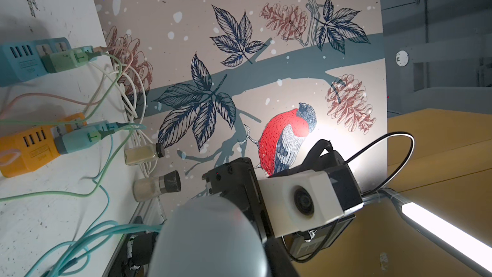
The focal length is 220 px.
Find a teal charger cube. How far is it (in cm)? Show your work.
Pixel: (11, 61)
Edge pixels: (22, 41), (29, 80)
Size in the image = √((29 - 22)² + (80 - 41)²) = 40 px
True size ≈ 5.3 cm
Distance = focal length × true size / size in the image = 220 × 5.3 / 40 = 29.1 cm
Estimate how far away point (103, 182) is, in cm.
48.5
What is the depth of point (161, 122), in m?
0.793
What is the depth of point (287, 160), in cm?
84.0
